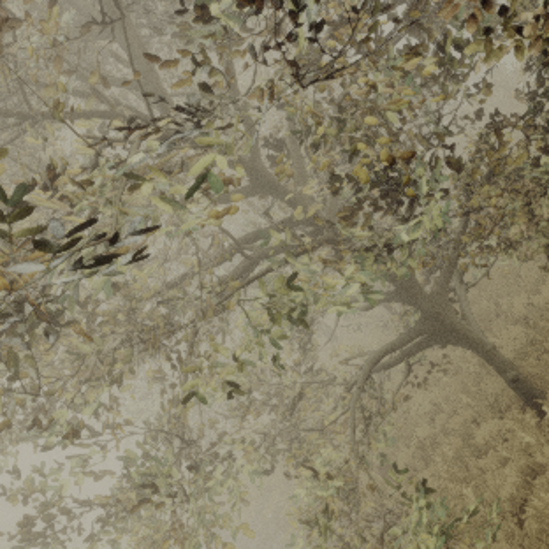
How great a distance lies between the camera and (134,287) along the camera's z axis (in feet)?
17.4

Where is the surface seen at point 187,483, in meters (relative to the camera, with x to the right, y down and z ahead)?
(-0.90, 2.28, 6.58)

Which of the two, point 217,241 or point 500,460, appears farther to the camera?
point 500,460

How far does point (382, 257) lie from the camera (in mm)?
5303

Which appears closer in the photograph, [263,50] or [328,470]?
[263,50]

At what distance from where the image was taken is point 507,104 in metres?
21.9

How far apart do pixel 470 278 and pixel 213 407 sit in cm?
1160

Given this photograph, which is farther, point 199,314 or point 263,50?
point 199,314

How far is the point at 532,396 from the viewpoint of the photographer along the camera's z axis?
7.53 m

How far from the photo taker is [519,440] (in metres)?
7.58

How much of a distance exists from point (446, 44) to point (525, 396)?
5.27 metres

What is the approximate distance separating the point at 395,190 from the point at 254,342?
2095 millimetres

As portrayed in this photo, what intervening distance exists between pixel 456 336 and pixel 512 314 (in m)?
3.67

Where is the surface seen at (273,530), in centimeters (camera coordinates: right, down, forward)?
(11, 646, 1484)

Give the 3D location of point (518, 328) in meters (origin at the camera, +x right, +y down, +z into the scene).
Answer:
(4.17, 0.90, 9.08)

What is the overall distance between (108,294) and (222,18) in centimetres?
186

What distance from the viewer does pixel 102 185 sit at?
3666 millimetres

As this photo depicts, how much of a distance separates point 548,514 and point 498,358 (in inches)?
82.3

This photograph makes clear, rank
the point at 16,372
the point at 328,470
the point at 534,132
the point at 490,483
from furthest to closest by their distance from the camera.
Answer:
1. the point at 490,483
2. the point at 328,470
3. the point at 534,132
4. the point at 16,372

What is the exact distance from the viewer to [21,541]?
6.70m

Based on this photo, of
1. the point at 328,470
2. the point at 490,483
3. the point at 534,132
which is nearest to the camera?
the point at 534,132

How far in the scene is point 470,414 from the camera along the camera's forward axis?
901 centimetres

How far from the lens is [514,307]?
10595mm
